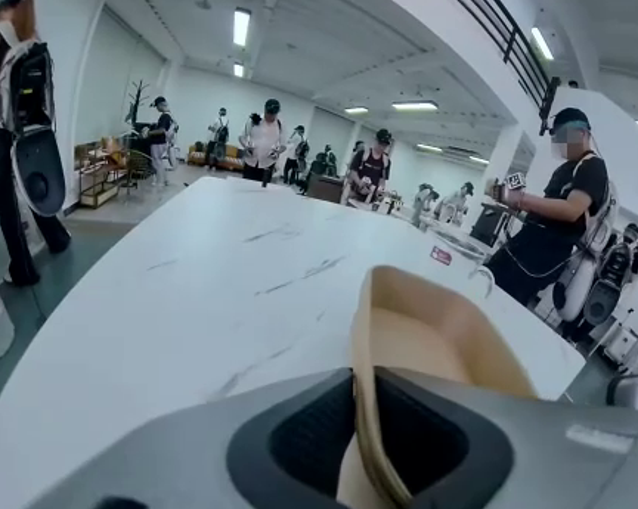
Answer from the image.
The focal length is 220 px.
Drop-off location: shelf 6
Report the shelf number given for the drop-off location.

The drop-off location is shelf 6.

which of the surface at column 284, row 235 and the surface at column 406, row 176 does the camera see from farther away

The surface at column 406, row 176 is the more distant one.

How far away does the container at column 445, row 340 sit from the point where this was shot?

Its depth is about 0.14 metres.

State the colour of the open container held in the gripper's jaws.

The container in the gripper's jaws is tan.

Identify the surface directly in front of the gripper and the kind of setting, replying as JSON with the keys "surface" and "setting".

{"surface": "white tabletop with grey marble-like veins", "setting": "large indoor room"}

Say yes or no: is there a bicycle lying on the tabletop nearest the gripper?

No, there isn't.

